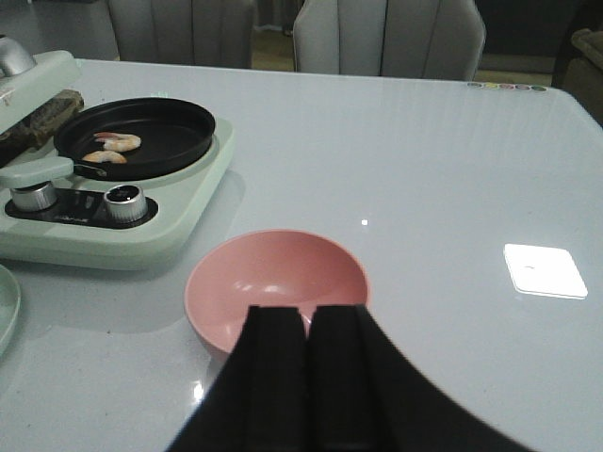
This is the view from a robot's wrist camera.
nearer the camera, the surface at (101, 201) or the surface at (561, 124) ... the surface at (101, 201)
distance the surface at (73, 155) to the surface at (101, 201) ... 9.2 cm
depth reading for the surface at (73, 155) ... 48.0 cm
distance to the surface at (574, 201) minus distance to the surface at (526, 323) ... 15.3 cm
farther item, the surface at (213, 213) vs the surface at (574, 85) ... the surface at (574, 85)
